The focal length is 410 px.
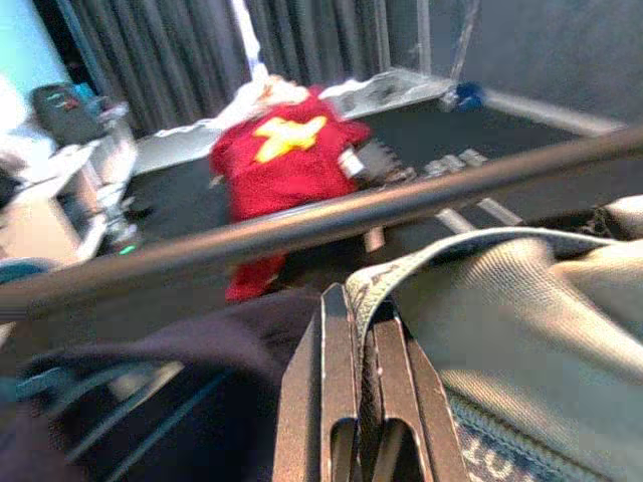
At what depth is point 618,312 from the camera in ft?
0.290

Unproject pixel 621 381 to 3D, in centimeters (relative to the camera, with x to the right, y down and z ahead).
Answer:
(6.6, 3.1, 9.0)

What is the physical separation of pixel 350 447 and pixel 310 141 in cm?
129.9

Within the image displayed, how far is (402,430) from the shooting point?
0.065 m

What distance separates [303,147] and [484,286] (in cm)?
125.7

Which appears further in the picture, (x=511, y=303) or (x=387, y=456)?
(x=511, y=303)

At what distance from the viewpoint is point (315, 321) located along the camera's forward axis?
0.266 feet

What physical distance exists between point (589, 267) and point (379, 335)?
0.165ft

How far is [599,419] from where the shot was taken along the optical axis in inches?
3.67

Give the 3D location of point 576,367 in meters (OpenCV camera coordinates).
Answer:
(0.057, 0.028, 0.091)

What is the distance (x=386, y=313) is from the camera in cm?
8.4

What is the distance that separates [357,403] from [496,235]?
54 millimetres

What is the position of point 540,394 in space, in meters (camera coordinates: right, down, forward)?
(0.050, 0.035, 0.093)

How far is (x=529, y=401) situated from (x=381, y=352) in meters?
0.044

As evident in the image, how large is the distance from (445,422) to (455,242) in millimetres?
44

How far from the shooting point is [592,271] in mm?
88

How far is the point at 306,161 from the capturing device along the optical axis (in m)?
1.262

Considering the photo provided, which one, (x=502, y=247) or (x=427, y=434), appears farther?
(x=502, y=247)

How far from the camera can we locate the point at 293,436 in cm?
6.3

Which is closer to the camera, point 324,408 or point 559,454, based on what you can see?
point 324,408

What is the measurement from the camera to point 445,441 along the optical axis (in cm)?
6.3
